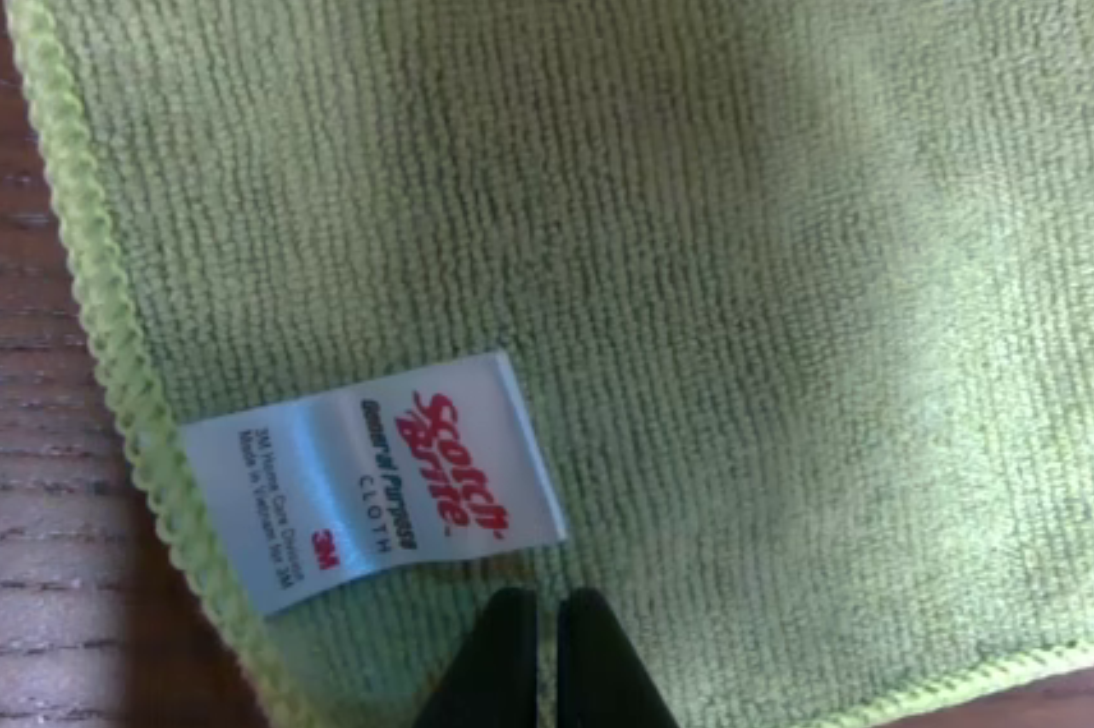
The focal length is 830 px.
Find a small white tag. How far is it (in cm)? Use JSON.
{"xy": [371, 476], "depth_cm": 9.2}
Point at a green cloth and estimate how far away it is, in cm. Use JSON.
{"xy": [849, 154], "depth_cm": 10.6}
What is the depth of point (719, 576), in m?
0.103
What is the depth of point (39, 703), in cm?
8.9
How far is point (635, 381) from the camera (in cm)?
10.0
